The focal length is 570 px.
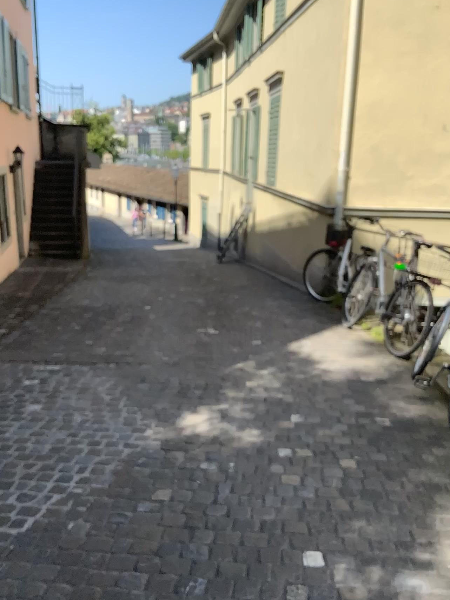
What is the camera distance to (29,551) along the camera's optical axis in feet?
7.31

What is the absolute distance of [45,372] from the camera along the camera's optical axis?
14.7ft

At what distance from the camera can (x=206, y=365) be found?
4.74 m

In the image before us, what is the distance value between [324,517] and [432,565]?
0.47m

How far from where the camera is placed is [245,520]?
8.03 feet

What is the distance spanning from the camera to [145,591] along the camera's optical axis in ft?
6.57

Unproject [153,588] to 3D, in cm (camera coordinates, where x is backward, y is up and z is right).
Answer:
(-201, -103, -26)

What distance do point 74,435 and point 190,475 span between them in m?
0.84

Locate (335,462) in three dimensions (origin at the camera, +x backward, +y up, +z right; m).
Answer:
(-2.98, -0.86, 0.58)

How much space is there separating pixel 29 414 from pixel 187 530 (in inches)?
65.9

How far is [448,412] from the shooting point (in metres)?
3.65

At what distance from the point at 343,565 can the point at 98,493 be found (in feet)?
3.84

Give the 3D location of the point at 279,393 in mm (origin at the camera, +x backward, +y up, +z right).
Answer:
(-4050, -672, 391)

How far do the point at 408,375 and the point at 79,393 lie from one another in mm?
2478

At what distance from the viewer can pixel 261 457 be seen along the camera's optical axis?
3.05 m

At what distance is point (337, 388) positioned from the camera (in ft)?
13.6

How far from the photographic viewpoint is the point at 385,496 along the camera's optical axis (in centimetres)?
264
